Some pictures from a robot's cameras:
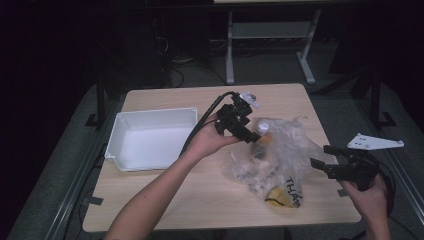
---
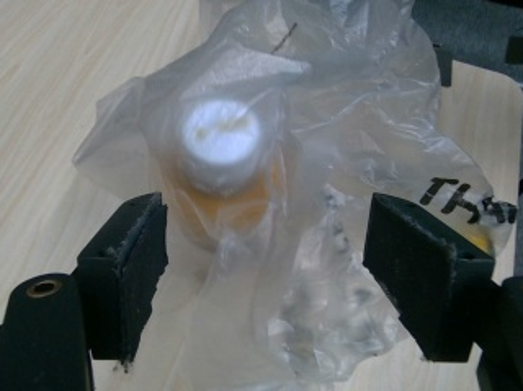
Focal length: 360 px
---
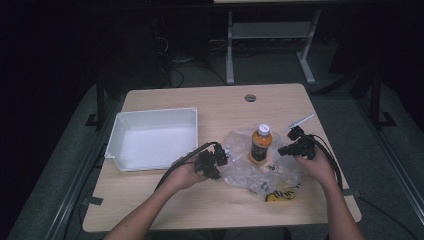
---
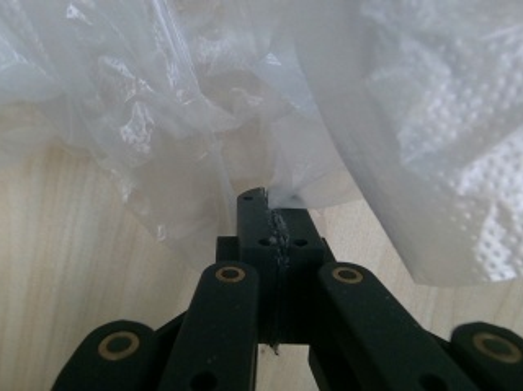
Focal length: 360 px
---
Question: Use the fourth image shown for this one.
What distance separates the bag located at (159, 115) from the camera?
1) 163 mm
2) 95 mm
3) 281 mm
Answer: 2

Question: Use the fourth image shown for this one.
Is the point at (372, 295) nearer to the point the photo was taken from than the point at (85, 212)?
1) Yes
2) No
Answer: 1

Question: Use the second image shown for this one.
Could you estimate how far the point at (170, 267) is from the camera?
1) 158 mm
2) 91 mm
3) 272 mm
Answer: 3

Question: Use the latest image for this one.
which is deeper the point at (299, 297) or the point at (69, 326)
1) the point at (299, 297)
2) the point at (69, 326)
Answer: 2

